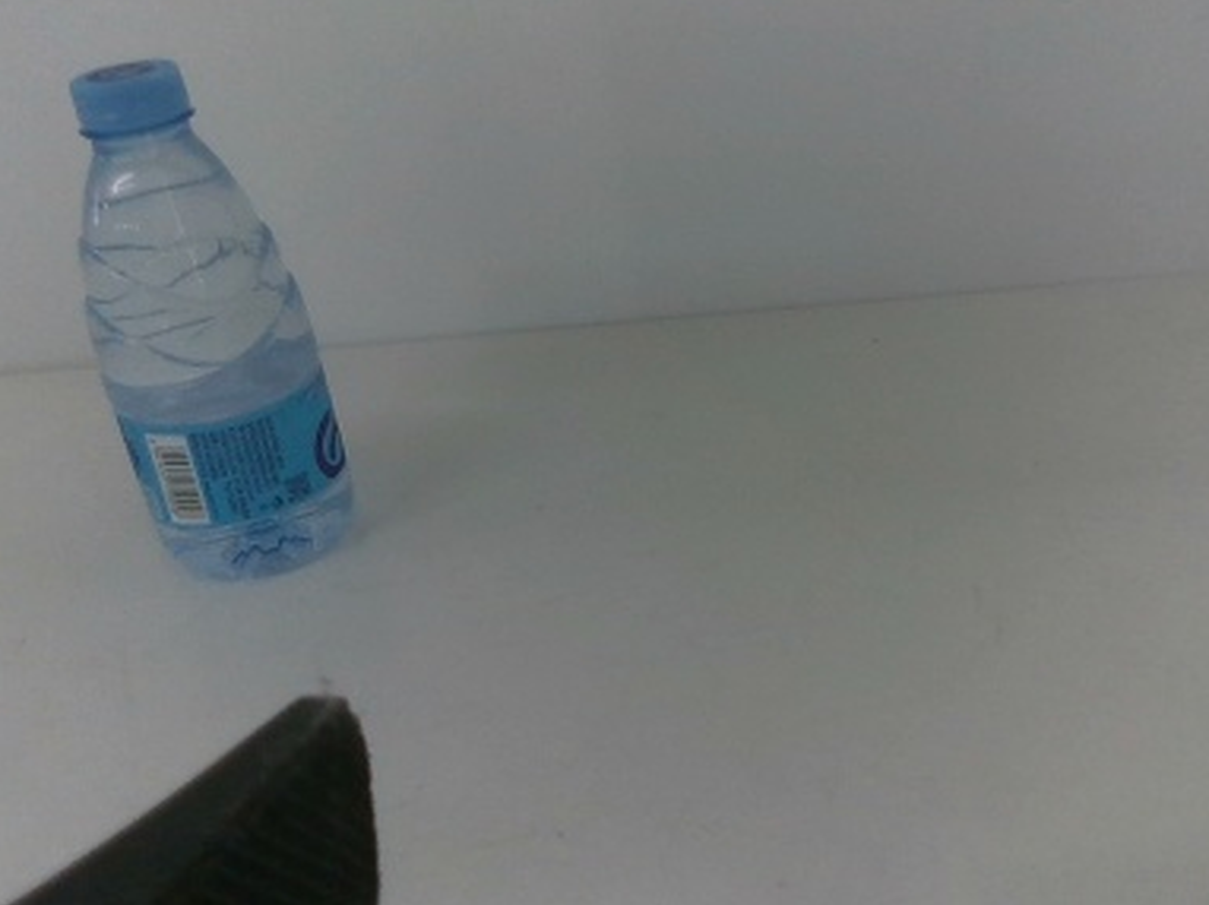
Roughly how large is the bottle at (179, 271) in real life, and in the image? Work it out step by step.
True size ≈ 16.7 cm
Opposite edges: (111, 68), (280, 572)
Size in pixels = √((280 - 111)² + (572 - 68)²) = 532 px
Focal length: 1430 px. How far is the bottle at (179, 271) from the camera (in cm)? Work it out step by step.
Distance = focal length · true size / size in pixels = 1430 · 16.7 / 532 = 44.9 cm
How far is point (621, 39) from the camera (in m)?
0.584
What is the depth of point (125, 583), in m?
0.486
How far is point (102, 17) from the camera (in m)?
0.581
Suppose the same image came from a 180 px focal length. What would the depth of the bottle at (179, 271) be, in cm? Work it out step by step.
Distance = focal length · true size / size in pixels = 180 · 16.7 / 532 = 5.7 cm
